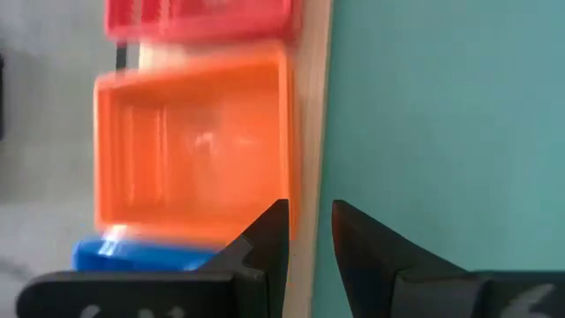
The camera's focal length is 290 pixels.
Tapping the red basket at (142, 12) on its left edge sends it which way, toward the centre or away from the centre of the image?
toward the centre
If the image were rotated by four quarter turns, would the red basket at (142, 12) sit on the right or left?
left
